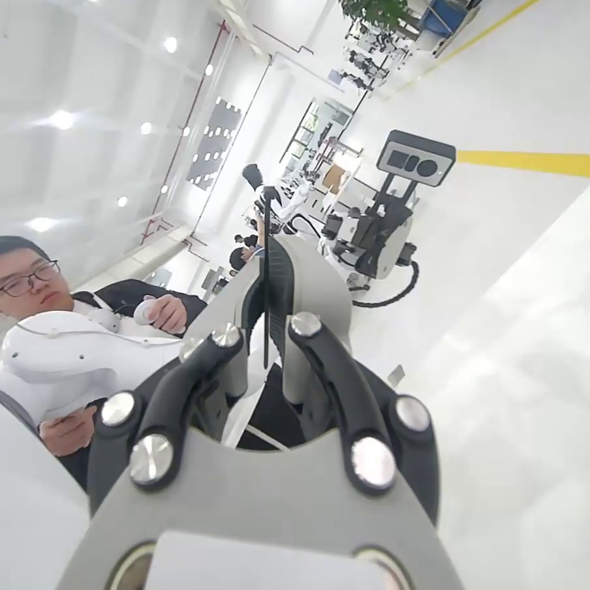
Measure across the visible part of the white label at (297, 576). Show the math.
Physical span ≈ 3.9 cm
Edge pixels: (147, 576), (391, 576)
Span in the image = 391 - 147 = 244 px
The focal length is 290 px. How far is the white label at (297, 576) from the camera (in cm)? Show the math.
Distance = focal length * physical span / span in the image = 290 * 3.9 / 244 = 4.6 cm
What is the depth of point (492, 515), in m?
0.326
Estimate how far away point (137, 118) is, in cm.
584.2
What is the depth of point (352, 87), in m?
6.676
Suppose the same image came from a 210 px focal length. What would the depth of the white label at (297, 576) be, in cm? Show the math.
Distance = focal length * physical span / span in the image = 210 * 3.9 / 244 = 3.4 cm
